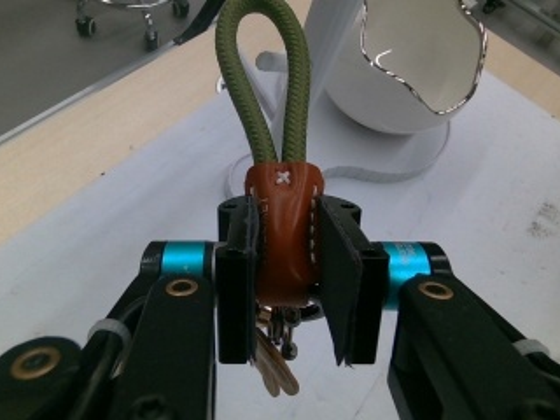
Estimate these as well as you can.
In this picture, how far from the camera is the keys at <275, 356>? -> I'd estimate 106 millimeters.
Q: distance between the keys at <275, 356> and point <273, 366>? -> Close to 4 millimeters.
What's the camera's distance to the keychain at <280, 230>? -> 89 millimeters.
Find the depth of point <104, 191>. -> 270 millimeters, roughly.
What's the z-distance of point <510, 102> from the camera? -> Roughly 436 millimeters from the viewpoint.
I'd like to know the distance between the keychain at <280, 230> and point <287, 399>. -> It comes to 188 millimeters.
depth of point <109, 221> -> Roughly 261 millimeters.
How far does point <408, 65> lie from the point of view of this shot? -> Maybe 357 millimeters.
